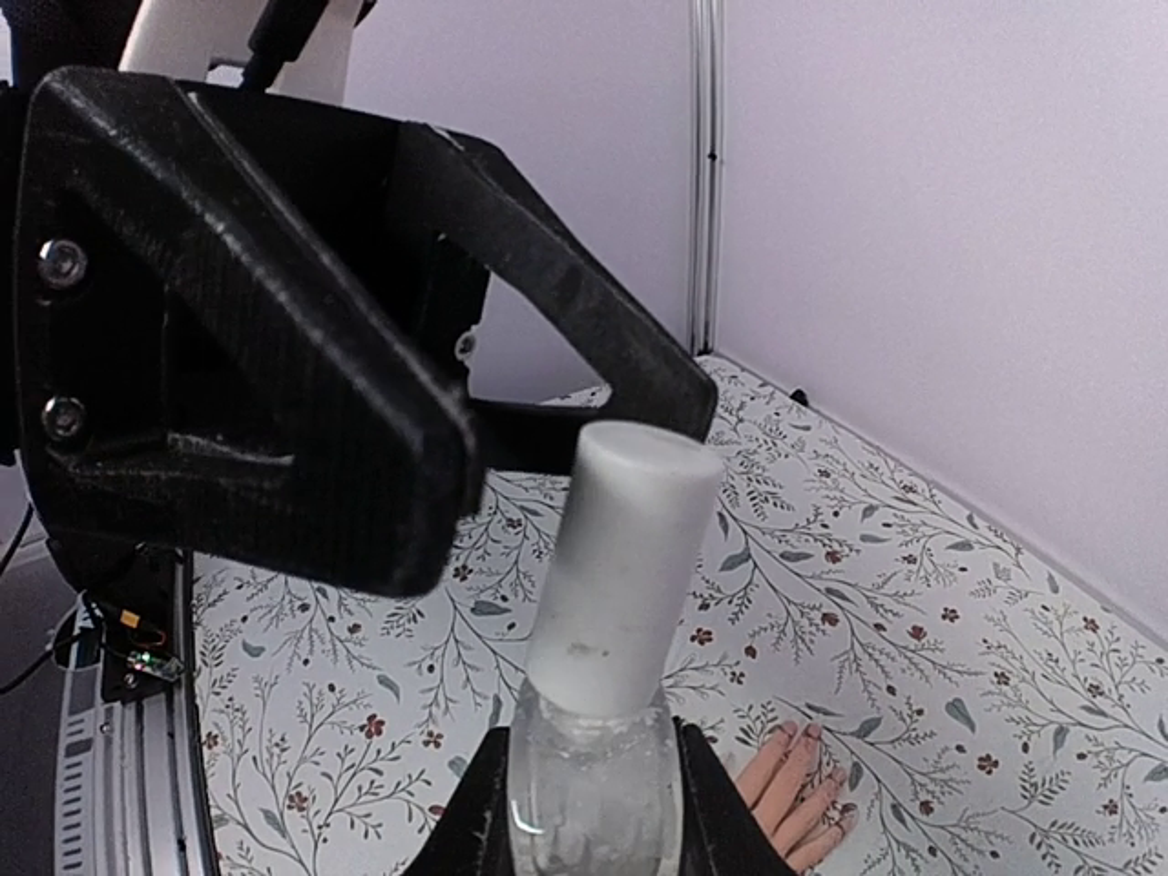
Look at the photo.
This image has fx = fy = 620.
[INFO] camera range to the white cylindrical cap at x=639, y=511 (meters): 0.059
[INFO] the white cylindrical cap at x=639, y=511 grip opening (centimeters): 1.4
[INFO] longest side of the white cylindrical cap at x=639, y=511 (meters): 0.033
